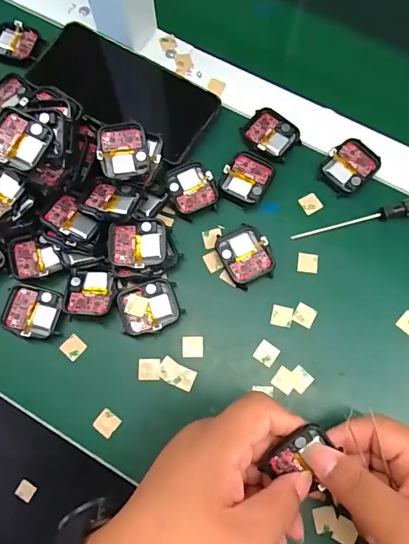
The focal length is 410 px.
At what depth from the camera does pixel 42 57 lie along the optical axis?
1.198ft

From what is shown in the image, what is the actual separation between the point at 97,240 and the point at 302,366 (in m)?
0.180

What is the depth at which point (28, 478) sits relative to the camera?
38.2 centimetres

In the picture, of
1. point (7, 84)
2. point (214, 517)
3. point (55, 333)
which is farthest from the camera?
point (7, 84)

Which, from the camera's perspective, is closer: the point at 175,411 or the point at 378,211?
the point at 175,411

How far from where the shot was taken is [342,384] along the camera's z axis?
299mm

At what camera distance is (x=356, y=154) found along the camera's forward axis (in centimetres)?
33.9

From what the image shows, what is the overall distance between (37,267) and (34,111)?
0.114 metres

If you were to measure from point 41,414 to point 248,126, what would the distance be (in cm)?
28.1

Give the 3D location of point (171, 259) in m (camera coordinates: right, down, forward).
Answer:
(-0.025, -0.010, 0.304)

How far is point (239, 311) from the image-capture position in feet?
1.037

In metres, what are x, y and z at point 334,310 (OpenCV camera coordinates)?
(0.100, 0.029, 0.314)

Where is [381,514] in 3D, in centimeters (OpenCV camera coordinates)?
(9.4, 13.0, 21.8)

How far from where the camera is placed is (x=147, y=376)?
304mm

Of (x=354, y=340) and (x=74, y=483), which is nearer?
(x=354, y=340)

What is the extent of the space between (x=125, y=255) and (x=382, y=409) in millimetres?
217

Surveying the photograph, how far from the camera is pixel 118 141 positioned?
0.316 meters

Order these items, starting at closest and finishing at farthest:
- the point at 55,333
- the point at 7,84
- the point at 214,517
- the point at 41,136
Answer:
the point at 214,517
the point at 41,136
the point at 55,333
the point at 7,84

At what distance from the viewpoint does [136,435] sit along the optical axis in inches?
11.50

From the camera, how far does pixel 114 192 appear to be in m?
0.317

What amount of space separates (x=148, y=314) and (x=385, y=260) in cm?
19.0

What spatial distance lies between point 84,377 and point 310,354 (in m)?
0.170

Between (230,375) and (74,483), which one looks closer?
(230,375)
